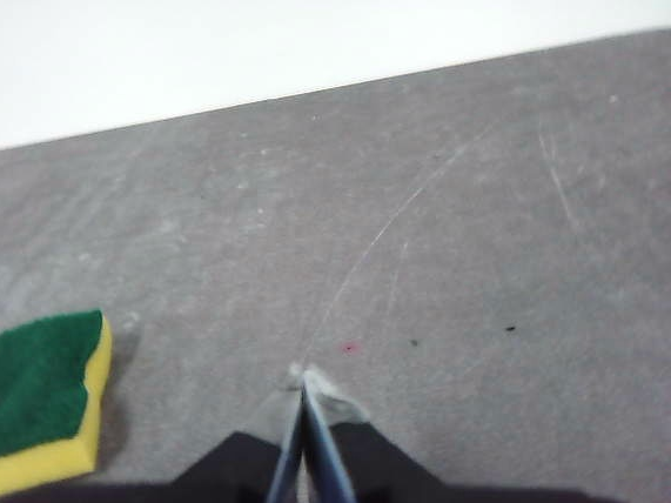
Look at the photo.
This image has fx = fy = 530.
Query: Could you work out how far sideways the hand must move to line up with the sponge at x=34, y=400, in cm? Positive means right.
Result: -13.9
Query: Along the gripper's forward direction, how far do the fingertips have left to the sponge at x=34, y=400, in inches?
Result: 4.7
